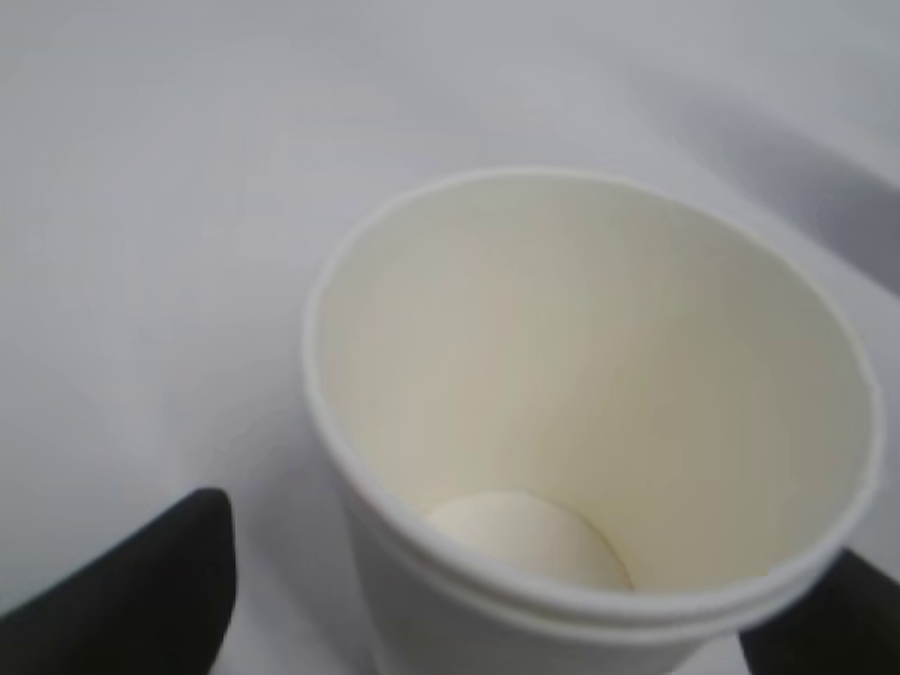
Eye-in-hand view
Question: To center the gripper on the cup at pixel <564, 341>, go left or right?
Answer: right

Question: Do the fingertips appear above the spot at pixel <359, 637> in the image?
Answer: yes

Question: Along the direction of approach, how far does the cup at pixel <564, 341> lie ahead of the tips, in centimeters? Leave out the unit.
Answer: 2.7

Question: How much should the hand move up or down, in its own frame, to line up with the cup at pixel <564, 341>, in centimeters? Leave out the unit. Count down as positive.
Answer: -2.2

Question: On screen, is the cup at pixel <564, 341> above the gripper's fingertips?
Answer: yes

